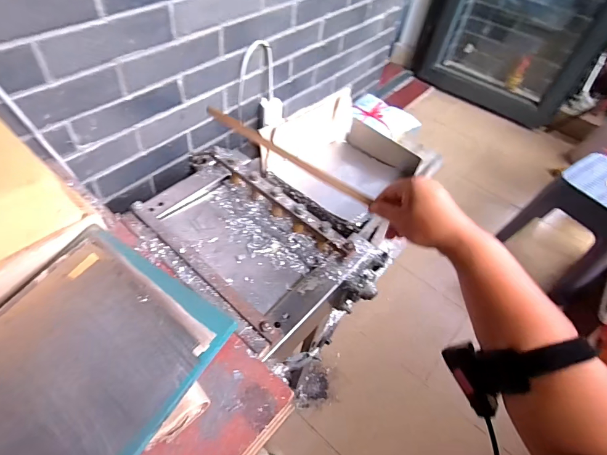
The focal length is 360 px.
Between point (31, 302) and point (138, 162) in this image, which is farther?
point (138, 162)

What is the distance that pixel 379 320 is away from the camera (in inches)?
45.29

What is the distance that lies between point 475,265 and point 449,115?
5.582 ft

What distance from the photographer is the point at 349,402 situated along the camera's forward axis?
3.127 feet

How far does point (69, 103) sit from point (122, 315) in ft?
1.33

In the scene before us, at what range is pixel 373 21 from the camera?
45.64 inches

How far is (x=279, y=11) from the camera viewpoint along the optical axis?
822mm

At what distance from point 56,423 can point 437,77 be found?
6.896 feet

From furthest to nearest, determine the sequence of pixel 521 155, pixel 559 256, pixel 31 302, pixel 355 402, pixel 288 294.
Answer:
pixel 521 155
pixel 559 256
pixel 355 402
pixel 288 294
pixel 31 302

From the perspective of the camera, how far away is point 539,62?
5.932ft

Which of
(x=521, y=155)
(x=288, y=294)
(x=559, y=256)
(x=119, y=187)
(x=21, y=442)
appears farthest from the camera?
(x=521, y=155)

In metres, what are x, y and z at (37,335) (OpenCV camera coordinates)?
(-0.277, 0.111, 0.360)

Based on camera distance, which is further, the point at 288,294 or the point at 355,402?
the point at 355,402

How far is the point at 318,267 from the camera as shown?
52.9 centimetres

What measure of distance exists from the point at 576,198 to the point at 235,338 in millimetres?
1108

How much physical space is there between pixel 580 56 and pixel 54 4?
1.91 meters

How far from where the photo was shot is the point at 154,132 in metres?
0.74

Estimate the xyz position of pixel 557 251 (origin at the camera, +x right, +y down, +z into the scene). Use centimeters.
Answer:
(87.8, 8.5, 130.9)

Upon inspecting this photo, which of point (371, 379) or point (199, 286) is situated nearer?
point (199, 286)

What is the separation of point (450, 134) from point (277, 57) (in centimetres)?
125.7

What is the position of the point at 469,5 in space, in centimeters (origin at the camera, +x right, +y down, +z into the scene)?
(76.6, -103.1, 174.0)

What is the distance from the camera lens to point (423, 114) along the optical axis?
193.2cm

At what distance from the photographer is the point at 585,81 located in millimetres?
1776
